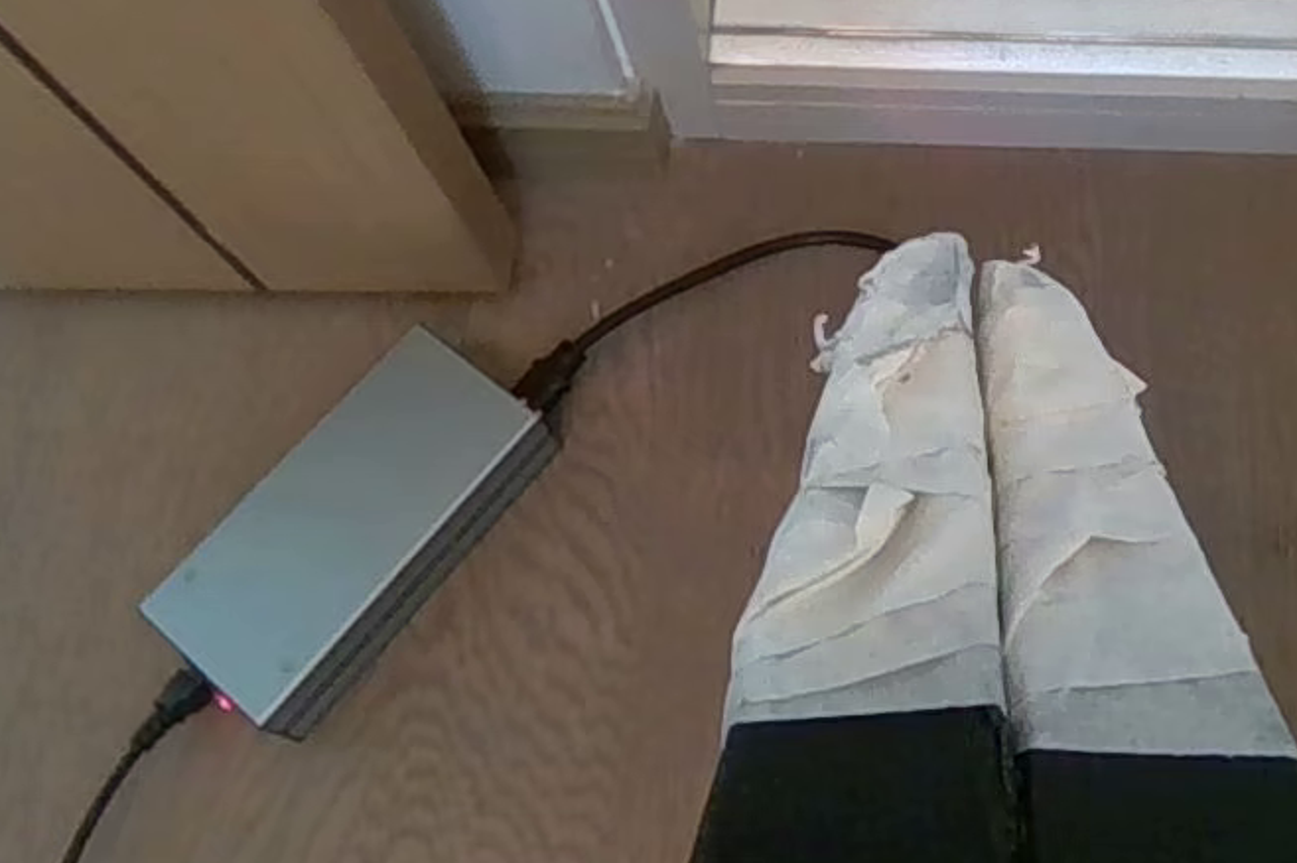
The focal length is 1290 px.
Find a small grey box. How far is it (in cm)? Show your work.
Pixel: (280, 603)
Endpoints: (211, 681), (498, 386)
Apparent size = sqrt((498 - 211)**2 + (681 - 386)**2) = 412 px
Actual size ~ 20.8 cm
Depth = focal length * actual size / apparent size = 1290 * 20.8 / 412 = 65.1 cm
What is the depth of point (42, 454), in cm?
78.1
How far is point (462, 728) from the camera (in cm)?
69.6
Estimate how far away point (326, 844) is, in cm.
67.5
